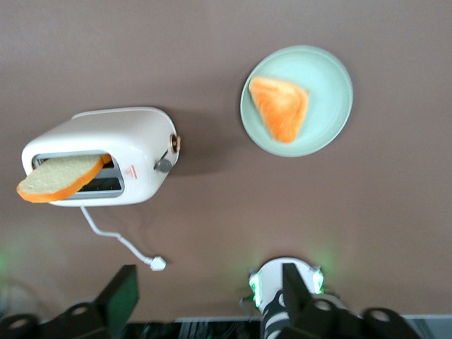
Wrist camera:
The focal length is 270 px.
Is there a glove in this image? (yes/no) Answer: no
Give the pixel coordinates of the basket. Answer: I can't find the basket in this picture.
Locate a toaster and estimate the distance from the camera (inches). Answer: column 106, row 151, 16.3 inches
